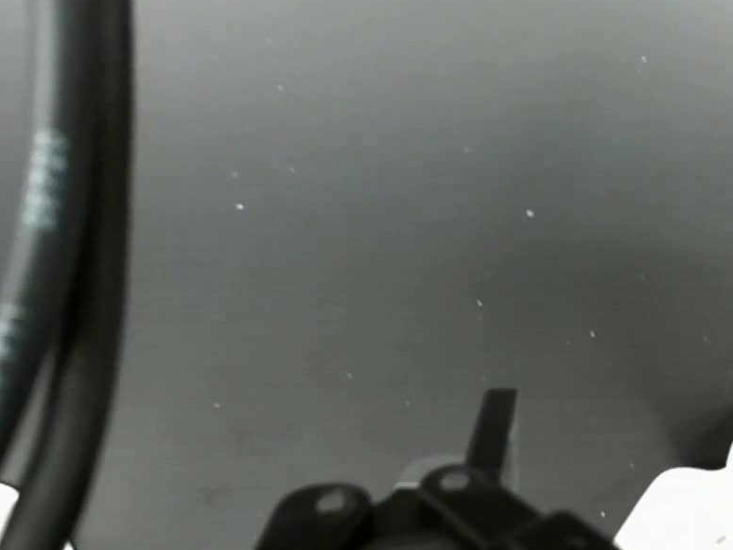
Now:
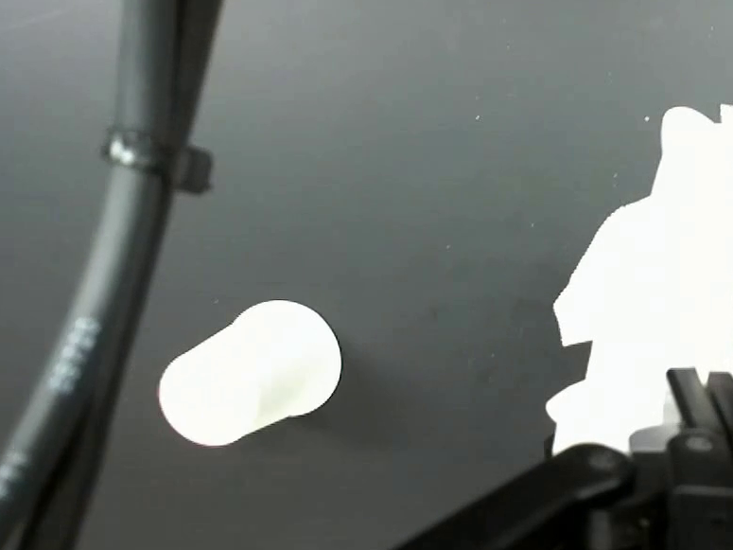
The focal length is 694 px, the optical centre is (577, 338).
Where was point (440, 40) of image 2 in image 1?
[159, 77]
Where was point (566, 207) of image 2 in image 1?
[403, 354]
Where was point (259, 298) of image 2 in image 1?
out of view
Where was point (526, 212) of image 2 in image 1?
[339, 360]
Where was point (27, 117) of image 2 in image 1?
out of view
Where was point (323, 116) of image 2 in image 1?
out of view
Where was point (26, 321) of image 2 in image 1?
out of view
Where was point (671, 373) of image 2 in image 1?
moved
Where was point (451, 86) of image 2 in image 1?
[190, 158]
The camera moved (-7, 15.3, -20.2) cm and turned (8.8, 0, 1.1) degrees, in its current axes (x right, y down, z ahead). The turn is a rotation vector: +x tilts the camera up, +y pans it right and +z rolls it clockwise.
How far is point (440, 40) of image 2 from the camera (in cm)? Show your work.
Same point in image 1: (159, 77)
Lens distortion: small
With the camera's turn undone = (159, 77) rotated by (-8.8, 0, -1.1) degrees = (173, 200)
Disparity in x = 173 - 440 = -267 px
Pixels from centre = 173 - 577 = -404 px
Depth = (focal length * move right - pixels from centre * move ahead) / disparity = (694 * (-7) - (-404) * (-20.2)) / (-267) = (-4858 - 8160.8) / (-267) = -13018.8 / (-267) = 48.8 cm
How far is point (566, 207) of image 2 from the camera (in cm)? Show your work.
Same point in image 1: (403, 354)
Lens distortion: small
With the camera's turn undone = (403, 354) rotated by (-8.8, 0, -1.1) degrees = (402, 465)
Disparity in y = 465 - 207 = 258 px
Pixels from centre = 465 - 338 = 127 px
Depth = (focal length * move down - pixels from centre * move ahead) / disparity = (694 * 15.3 - 127 * (-20.2)) / 258 = (10618.2 - (-2565.4)) / 258 = 13183.6 / 258 = 51.1 cm
